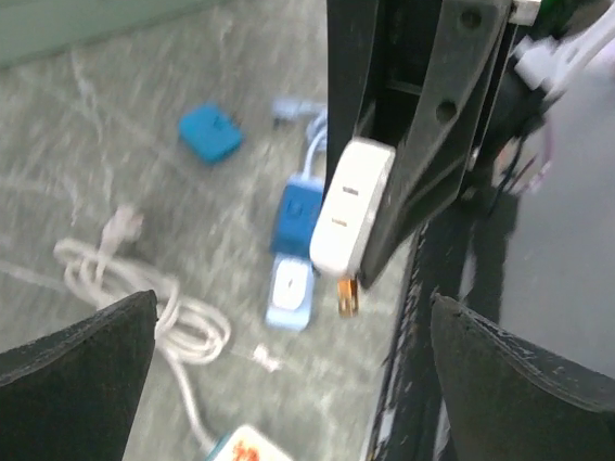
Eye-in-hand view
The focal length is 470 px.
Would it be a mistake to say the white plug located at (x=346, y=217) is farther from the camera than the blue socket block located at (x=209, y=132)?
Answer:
yes
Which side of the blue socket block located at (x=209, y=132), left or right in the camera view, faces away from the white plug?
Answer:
left
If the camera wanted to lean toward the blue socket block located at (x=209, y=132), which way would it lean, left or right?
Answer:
left
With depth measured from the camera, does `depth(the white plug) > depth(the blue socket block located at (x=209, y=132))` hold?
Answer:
no
